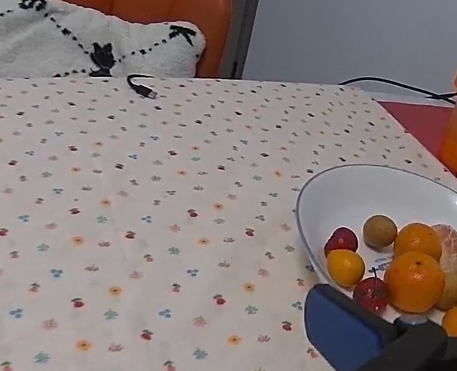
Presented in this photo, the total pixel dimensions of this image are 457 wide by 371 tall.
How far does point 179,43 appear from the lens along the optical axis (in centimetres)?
85.0

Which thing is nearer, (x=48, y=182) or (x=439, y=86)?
(x=48, y=182)

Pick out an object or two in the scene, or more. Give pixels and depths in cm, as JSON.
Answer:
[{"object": "brown longan", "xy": [379, 230], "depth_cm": 37.4}, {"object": "white oval plate", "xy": [371, 184], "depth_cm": 41.9}]

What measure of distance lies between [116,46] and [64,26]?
3.84 inches

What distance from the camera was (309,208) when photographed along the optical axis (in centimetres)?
36.4

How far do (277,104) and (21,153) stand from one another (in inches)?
11.99

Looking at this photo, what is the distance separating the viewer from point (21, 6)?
2.573 ft

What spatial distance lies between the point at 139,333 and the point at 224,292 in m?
0.066

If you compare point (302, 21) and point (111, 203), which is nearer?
point (111, 203)

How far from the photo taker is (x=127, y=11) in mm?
933

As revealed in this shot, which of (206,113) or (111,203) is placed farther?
(206,113)

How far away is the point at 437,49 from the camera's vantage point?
1.123 m

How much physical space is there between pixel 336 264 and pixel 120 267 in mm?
142

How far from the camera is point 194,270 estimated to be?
1.088ft

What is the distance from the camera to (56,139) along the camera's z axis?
424mm

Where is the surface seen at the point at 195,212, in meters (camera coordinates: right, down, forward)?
(-0.024, 0.020, 0.382)

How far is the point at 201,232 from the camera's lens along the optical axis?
36.5cm

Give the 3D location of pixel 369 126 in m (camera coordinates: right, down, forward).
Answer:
(0.171, -0.070, 0.597)
